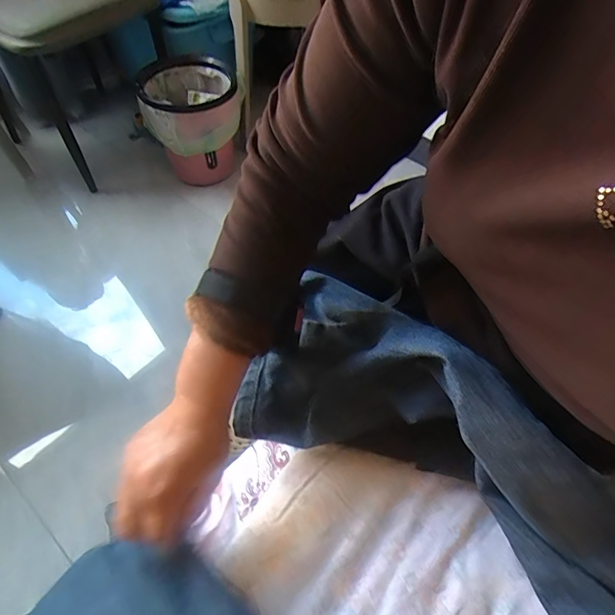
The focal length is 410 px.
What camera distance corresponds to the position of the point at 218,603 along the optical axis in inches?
12.00

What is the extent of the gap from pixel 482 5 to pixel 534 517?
33.5 cm

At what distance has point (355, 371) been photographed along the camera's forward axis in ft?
1.181

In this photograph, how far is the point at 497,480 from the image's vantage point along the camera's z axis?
308 millimetres

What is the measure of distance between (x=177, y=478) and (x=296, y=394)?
133 mm

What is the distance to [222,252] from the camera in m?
0.334

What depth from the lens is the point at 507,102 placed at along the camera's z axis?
18.9 cm

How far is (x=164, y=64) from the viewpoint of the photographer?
1136 millimetres

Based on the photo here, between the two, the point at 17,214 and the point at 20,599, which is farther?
the point at 17,214

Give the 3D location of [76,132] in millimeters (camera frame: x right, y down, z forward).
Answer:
(-785, -594, 1399)

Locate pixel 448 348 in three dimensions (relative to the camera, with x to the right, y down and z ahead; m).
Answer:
(0.109, 0.032, 0.318)

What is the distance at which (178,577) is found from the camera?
1.061 feet

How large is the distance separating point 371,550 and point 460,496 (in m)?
0.103

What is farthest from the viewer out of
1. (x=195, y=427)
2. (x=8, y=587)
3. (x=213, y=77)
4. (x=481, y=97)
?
(x=213, y=77)

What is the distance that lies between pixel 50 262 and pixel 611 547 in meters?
1.705

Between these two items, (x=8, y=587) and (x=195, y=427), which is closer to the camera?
(x=195, y=427)

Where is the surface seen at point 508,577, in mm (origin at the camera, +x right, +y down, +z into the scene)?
(172, 230, 352)

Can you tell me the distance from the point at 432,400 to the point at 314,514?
155 mm

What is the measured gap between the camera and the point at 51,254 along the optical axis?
4.854 feet

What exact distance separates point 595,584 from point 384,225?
372 millimetres

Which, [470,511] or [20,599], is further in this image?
[20,599]

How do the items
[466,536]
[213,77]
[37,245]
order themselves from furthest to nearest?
[37,245]
[213,77]
[466,536]

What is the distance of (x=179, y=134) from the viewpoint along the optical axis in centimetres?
107.6
